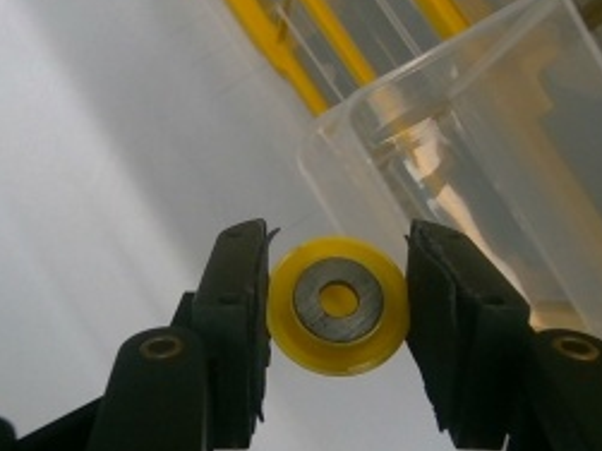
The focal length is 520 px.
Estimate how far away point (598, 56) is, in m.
0.133
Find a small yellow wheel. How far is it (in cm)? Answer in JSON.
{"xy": [336, 317], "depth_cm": 8.8}
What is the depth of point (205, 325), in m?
0.074
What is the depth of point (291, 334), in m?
0.088
